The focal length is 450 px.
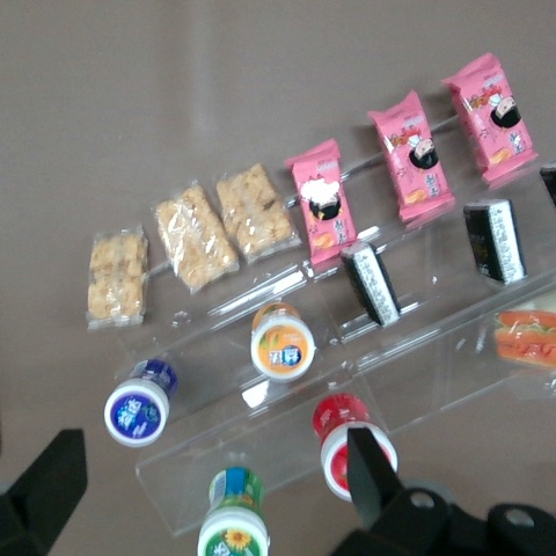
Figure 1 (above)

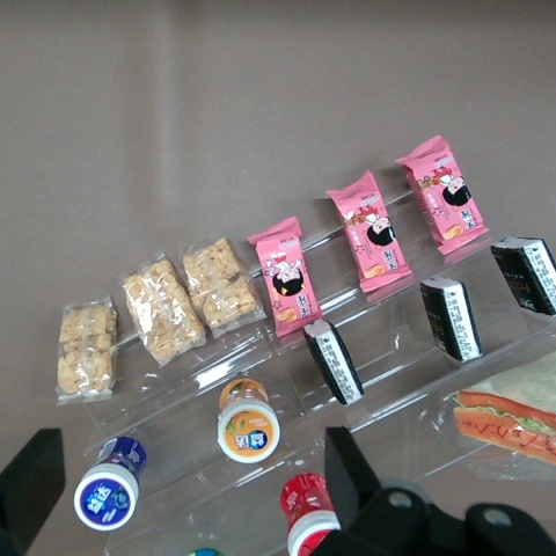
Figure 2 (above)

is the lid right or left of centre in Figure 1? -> left
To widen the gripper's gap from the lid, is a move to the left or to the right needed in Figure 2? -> right
